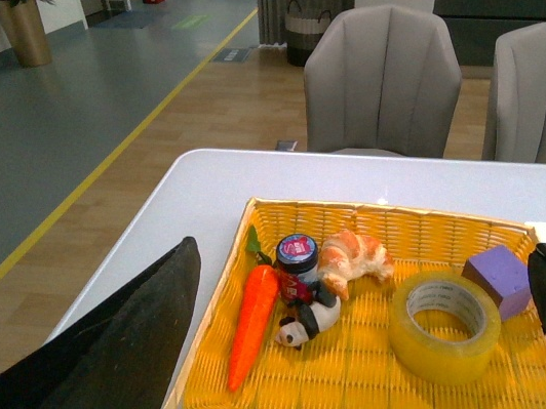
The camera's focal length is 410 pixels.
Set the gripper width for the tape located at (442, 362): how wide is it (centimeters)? About 10.4 centimeters
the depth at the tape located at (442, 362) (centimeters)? About 38.6 centimeters
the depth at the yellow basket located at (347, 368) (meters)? About 0.419 meters
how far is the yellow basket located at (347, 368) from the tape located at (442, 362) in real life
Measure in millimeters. About 97 millimeters
